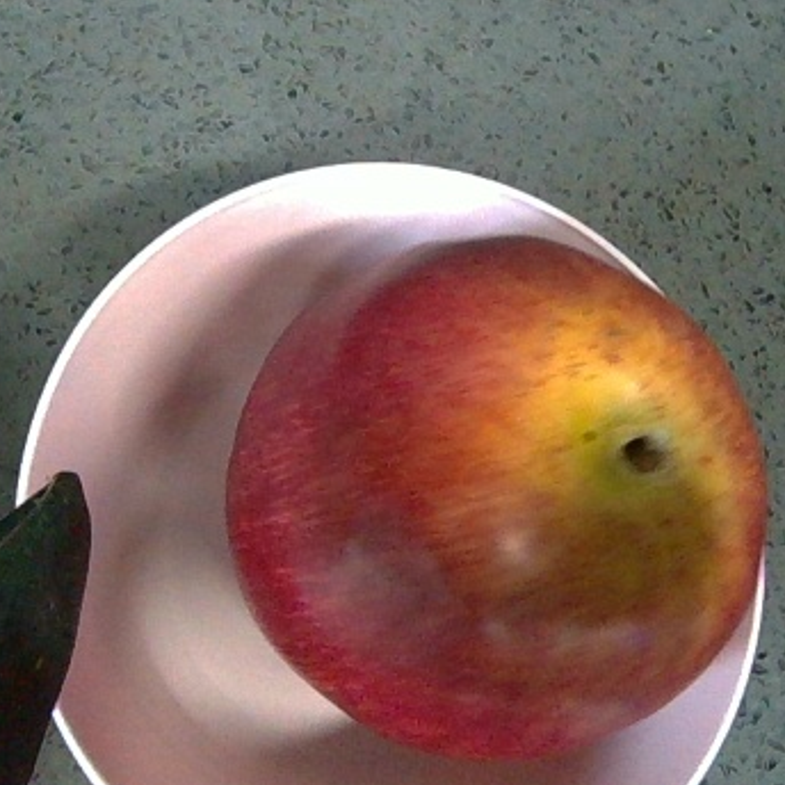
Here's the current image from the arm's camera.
Query: In camera terms, the target is the bowl at pixel column 220, row 758: what left/right, up/down and forward/back move should the apple at pixel column 498, row 466 make to get there?
(A) 0.040 m to the left, 0.057 m up and 0.045 m forward
(B) 0.040 m to the left, 0.057 m down and 0.045 m forward
(C) 0.040 m to the right, 0.057 m up and 0.045 m forward
(D) 0.040 m to the right, 0.057 m down and 0.045 m forward
Result: B
Query: Is the 0.03 m opening of the gripper too small for the apple?
(A) Yes
(B) No
Result: A
